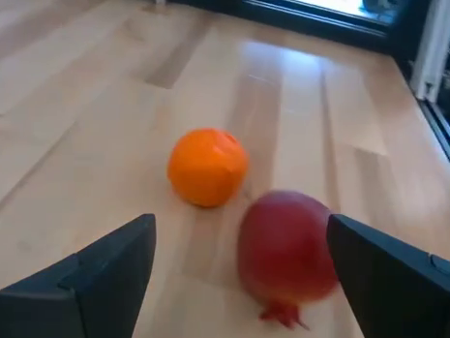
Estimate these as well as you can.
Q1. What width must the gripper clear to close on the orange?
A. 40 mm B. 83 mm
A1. A.

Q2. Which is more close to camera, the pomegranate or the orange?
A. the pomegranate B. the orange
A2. A.

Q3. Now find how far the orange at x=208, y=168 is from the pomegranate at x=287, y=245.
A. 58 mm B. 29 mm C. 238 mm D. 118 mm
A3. A.

